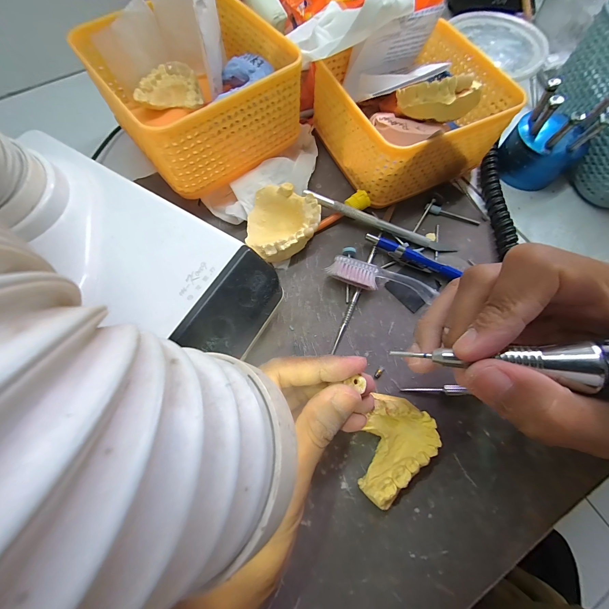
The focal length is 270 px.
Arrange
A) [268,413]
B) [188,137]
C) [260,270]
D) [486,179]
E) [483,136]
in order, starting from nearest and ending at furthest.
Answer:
[268,413] → [260,270] → [188,137] → [483,136] → [486,179]

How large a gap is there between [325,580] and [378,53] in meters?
0.394

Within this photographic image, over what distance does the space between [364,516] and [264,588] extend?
0.083 m

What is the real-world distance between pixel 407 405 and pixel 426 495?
6.4 cm

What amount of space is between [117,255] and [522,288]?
0.644 feet

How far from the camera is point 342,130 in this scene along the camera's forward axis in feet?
0.763

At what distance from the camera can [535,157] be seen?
9.23 inches

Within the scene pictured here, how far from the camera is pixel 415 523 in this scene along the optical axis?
17.2cm

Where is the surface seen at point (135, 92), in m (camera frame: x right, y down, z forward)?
(-0.142, -0.178, 0.230)

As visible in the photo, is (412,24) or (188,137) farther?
(412,24)

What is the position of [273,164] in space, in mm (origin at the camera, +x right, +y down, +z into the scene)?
(-27, -122, 238)

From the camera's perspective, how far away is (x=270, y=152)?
0.241m

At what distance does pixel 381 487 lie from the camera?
0.159m

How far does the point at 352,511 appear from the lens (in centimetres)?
17.3

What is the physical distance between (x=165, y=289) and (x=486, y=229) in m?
0.263

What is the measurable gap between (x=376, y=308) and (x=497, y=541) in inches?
6.50

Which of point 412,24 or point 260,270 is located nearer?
point 260,270

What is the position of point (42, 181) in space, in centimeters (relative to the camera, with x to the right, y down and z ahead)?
(-14.5, -6.8, 15.1)

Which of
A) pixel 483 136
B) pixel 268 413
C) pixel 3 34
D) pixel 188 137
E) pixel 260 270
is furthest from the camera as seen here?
pixel 3 34

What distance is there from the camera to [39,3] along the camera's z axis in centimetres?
45.1

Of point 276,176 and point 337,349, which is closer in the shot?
point 337,349

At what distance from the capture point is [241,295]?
157 millimetres

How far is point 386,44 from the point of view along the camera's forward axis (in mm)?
235
